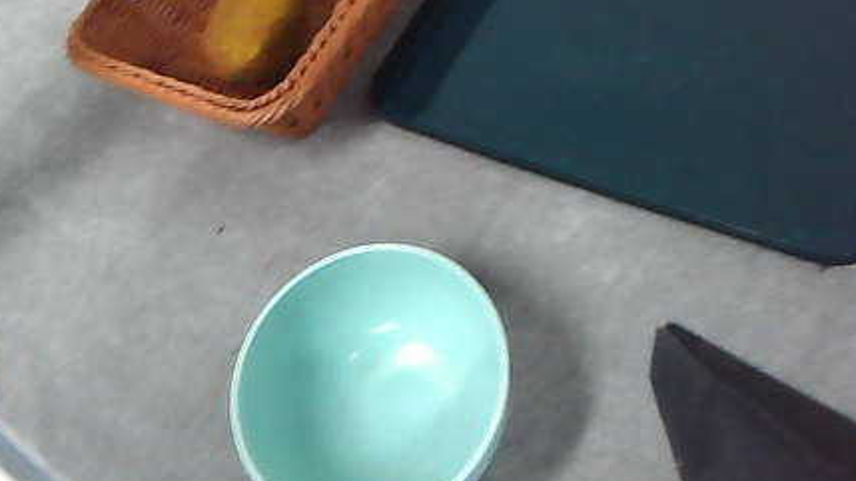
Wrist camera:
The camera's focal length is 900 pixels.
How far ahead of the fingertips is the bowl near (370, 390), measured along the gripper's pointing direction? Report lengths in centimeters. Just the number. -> 24.5
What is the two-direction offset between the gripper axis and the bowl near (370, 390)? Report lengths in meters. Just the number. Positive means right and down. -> [0.022, 0.189]
